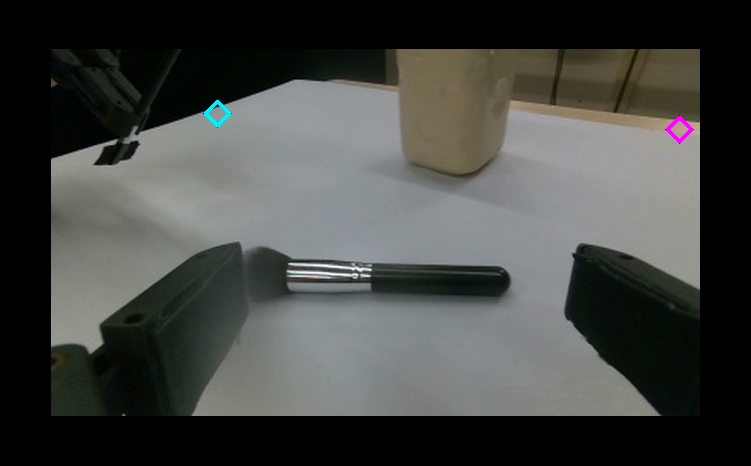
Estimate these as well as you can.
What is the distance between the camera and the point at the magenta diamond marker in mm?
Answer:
Around 378 mm
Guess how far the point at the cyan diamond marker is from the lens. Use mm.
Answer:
Around 537 mm
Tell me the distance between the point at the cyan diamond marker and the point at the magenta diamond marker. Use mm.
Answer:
Around 630 mm
